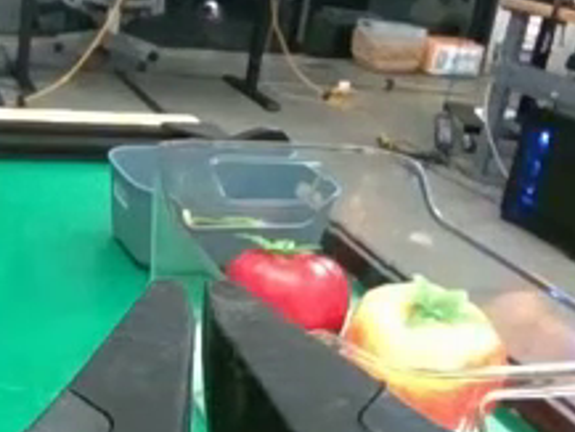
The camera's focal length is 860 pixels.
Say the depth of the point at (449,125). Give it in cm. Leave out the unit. 418.2
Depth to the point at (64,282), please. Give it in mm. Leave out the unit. 533
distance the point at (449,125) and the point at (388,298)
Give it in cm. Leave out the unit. 382.6
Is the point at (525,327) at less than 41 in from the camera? yes
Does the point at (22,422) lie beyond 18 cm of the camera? yes
